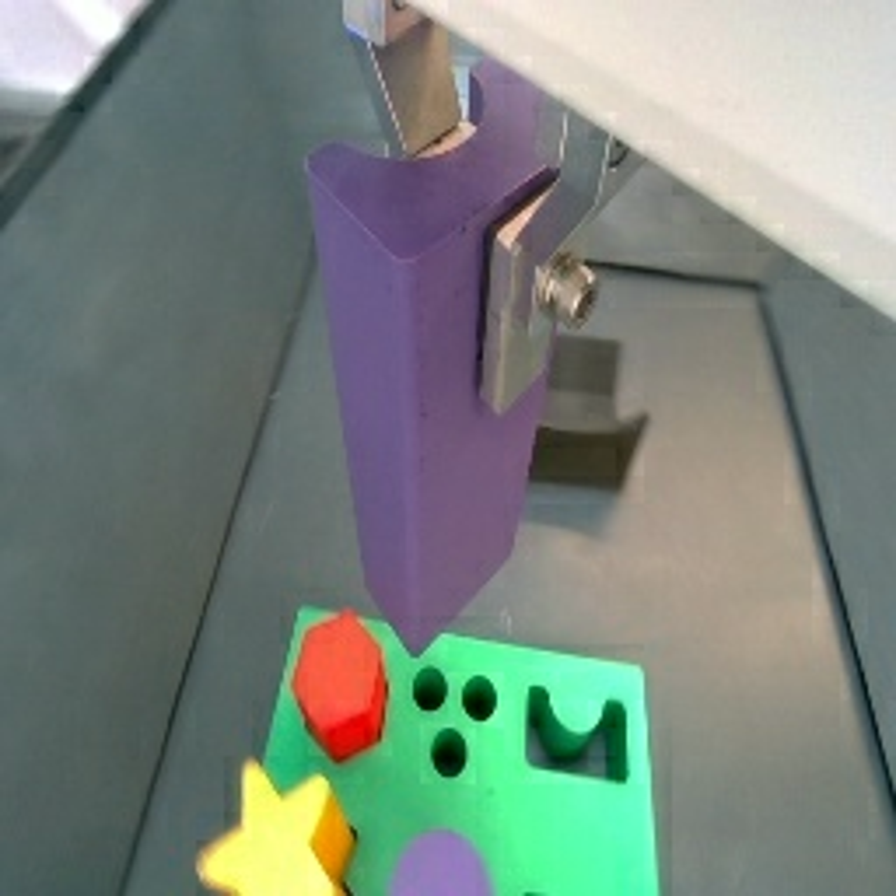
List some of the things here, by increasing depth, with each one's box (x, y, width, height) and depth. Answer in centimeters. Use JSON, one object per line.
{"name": "yellow star block", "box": [196, 760, 158, 136], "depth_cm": 21.8}
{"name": "red hexagonal block", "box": [290, 612, 98, 151], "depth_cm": 29.5}
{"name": "green shape sorter board", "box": [266, 609, 392, 287], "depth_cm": 37.0}

